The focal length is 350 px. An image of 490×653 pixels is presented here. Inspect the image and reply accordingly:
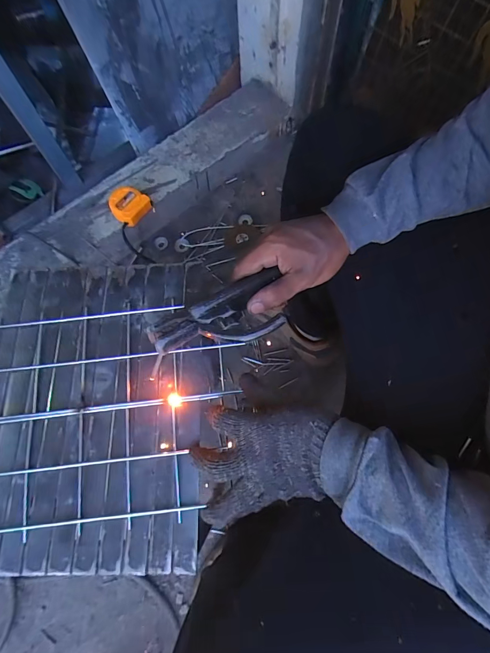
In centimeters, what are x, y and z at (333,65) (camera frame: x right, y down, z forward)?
(21.3, -62.8, 85.0)

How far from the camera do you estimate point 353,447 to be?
30.3cm

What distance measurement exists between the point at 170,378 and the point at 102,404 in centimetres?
8.0

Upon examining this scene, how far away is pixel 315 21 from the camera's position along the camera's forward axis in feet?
2.425

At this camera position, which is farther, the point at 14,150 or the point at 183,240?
the point at 14,150

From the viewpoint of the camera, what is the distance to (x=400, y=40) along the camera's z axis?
0.662 m

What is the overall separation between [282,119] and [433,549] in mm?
1000

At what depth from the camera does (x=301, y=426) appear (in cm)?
32.8

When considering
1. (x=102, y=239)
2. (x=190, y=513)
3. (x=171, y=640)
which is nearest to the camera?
(x=190, y=513)

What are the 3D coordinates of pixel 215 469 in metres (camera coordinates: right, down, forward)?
(-0.027, 0.134, 0.331)

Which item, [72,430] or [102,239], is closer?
[72,430]

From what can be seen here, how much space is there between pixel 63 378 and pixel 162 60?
0.832 metres

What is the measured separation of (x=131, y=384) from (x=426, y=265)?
0.363m

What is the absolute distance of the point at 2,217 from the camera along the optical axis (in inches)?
42.33

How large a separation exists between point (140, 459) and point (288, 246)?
0.277 m

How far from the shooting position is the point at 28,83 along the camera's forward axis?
105.3cm

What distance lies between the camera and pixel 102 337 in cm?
43.9

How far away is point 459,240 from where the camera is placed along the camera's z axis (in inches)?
14.97

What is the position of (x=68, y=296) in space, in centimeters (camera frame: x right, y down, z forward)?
(-22.5, -3.8, 45.0)

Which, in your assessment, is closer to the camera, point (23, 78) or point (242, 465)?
point (242, 465)

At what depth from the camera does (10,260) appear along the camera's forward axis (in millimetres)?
791

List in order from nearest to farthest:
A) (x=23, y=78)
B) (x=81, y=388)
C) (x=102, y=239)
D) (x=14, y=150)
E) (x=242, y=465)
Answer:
(x=242, y=465) < (x=81, y=388) < (x=102, y=239) < (x=23, y=78) < (x=14, y=150)

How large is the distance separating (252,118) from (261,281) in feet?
2.449
